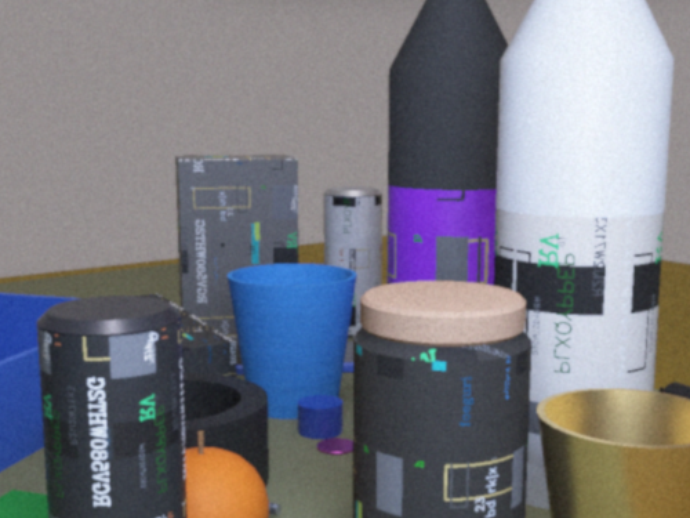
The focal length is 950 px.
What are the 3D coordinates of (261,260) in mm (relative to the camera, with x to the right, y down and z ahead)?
(-73, 1, 829)

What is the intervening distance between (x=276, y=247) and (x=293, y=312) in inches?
8.55

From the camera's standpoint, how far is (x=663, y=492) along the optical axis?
0.380 meters

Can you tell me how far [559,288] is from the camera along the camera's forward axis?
18.85 inches

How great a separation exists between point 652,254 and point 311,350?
23.8 cm

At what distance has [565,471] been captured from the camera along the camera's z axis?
39.8 centimetres

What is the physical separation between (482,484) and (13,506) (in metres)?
0.210

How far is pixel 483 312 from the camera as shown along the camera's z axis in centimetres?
39.9

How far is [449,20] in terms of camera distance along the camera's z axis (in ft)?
2.010

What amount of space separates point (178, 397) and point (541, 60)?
0.800 ft

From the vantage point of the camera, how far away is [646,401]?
0.447 meters

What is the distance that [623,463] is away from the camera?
0.379 m

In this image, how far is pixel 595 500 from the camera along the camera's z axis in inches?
15.34

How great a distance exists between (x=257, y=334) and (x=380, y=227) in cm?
25.8

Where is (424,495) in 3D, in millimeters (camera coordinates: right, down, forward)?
(34, 101, 406)

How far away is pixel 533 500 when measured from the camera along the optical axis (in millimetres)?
502

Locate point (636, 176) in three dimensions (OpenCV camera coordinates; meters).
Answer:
(0.144, -0.041, 0.470)
